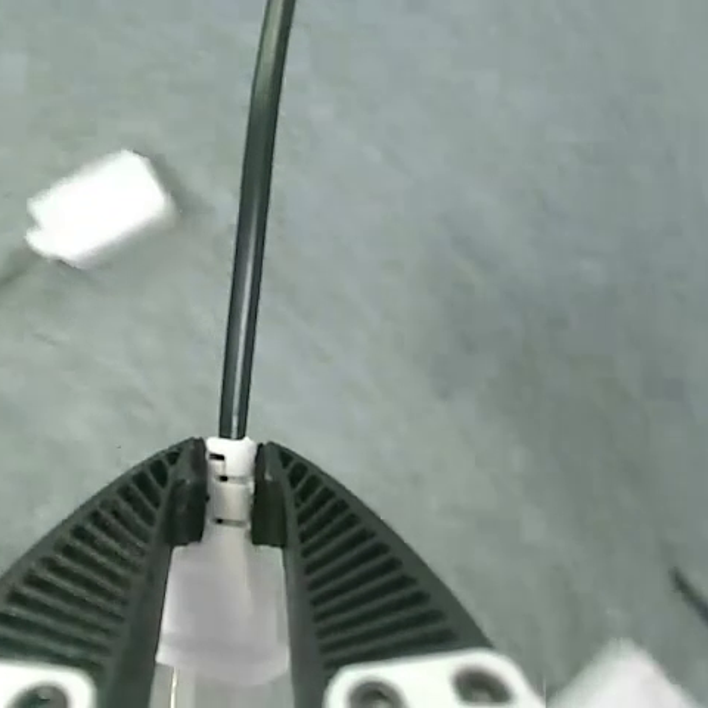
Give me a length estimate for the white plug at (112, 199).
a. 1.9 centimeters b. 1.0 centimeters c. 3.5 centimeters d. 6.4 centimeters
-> d
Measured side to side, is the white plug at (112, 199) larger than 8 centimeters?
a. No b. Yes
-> a
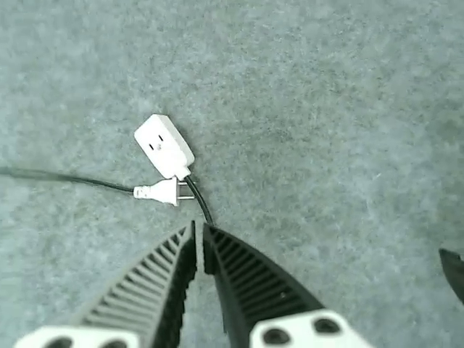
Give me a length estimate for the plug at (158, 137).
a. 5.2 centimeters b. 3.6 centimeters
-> a
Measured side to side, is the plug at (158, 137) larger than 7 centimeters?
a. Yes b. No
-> b
